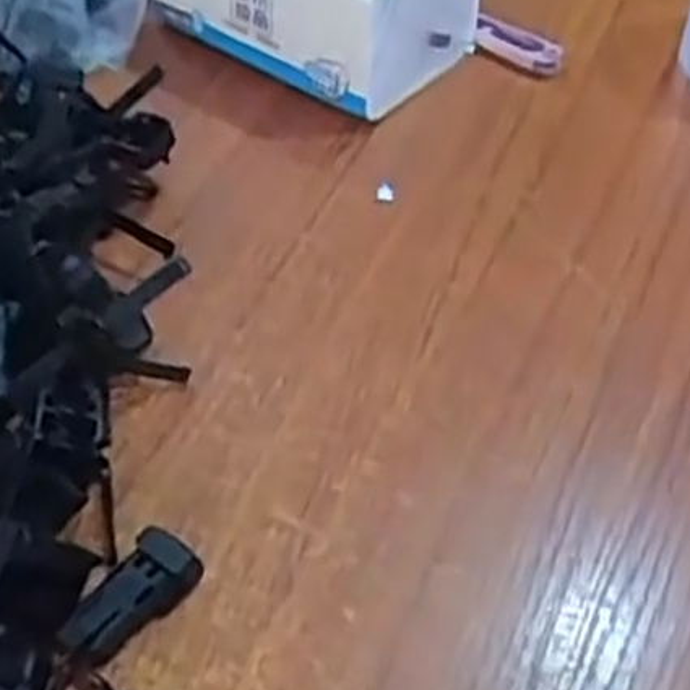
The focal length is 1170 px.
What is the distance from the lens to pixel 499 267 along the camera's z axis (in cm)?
47.2

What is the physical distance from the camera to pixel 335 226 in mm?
487

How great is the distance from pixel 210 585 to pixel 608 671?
126 mm

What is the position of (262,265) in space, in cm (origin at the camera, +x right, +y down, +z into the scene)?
(-3.3, -3.2, 47.3)

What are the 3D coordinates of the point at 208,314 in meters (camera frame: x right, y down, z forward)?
(-0.053, -0.012, 0.453)

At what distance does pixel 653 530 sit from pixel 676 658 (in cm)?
4.8

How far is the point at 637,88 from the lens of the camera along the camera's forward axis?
569 mm

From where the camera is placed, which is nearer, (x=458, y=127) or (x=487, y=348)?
(x=487, y=348)

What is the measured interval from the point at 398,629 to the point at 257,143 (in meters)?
0.242

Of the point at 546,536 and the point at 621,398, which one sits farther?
the point at 621,398

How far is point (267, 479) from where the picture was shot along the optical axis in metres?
0.399

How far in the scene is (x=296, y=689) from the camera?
0.348 m

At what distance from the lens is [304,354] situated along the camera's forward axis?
439mm

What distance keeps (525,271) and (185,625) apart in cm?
19.9

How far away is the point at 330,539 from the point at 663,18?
36.2cm

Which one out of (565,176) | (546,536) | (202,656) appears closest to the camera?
(202,656)

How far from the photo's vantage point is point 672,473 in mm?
412

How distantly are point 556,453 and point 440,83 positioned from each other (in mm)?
212

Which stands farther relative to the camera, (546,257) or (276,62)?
(276,62)

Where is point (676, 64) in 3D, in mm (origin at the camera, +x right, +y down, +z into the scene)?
(159, -135, 563)

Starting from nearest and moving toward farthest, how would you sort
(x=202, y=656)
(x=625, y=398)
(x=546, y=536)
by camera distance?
(x=202, y=656) < (x=546, y=536) < (x=625, y=398)

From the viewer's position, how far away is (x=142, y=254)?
0.459m

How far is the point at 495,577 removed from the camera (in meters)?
0.378
